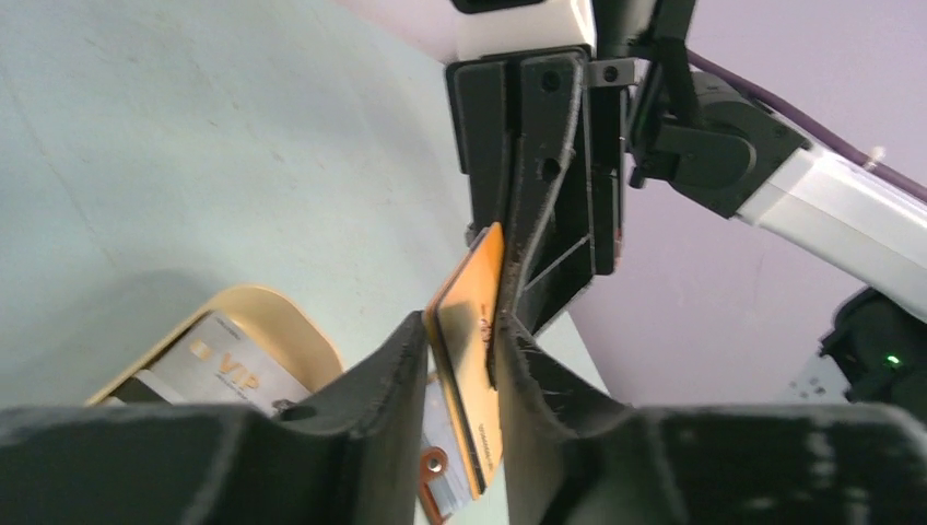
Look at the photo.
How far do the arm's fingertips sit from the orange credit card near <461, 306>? About 0.006m.
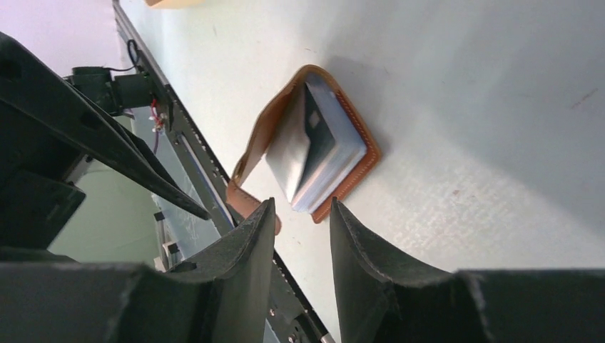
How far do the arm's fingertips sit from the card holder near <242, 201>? About 0.063m.
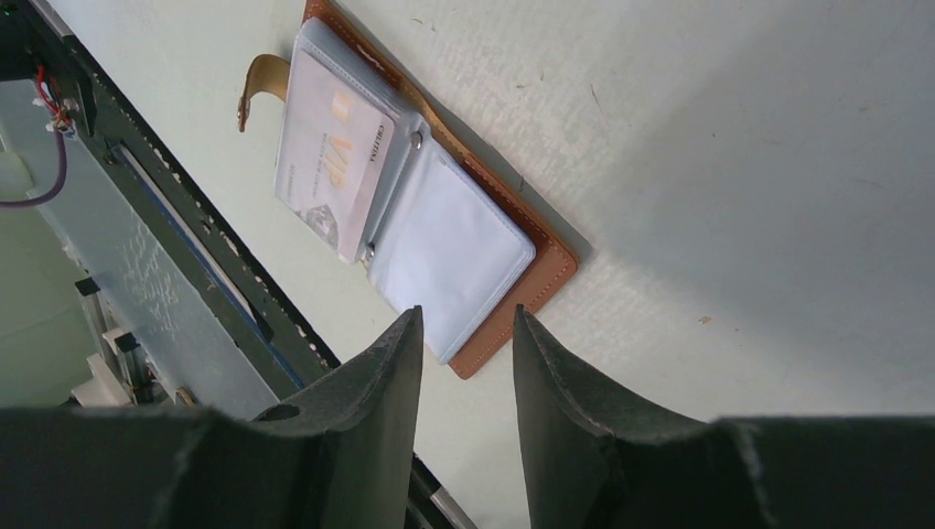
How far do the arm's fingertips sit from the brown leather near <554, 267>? About 0.040m.
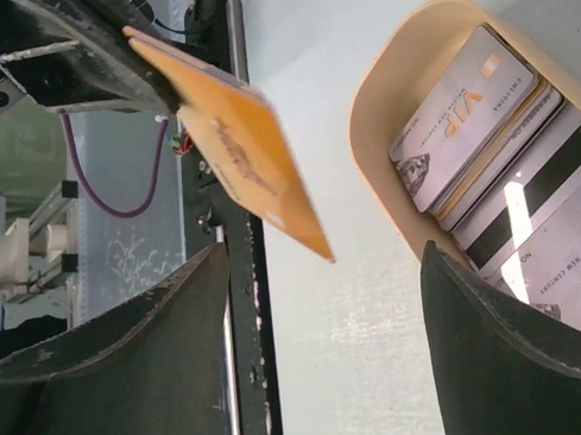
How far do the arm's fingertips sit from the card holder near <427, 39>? About 0.169m.
